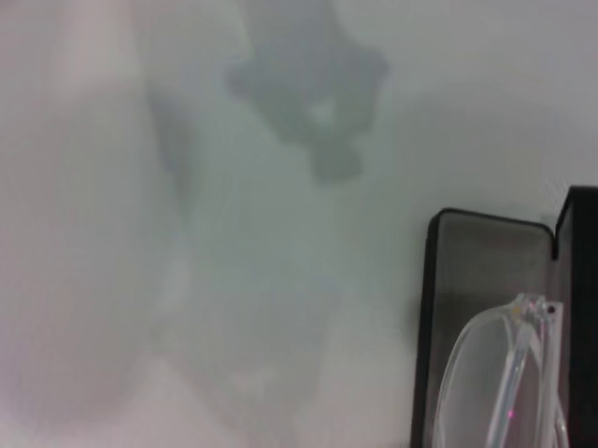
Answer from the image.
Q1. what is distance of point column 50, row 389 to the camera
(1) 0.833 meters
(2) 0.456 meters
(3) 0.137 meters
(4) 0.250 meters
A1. 4

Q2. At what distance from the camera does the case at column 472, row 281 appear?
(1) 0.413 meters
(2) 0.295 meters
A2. 2

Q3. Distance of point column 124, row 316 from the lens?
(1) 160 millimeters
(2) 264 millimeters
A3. 2

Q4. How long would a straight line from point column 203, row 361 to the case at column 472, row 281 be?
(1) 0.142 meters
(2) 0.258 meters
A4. 1

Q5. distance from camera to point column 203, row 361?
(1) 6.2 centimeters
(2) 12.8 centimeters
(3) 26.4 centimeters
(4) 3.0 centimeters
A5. 3

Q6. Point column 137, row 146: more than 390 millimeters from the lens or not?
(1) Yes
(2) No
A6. 2

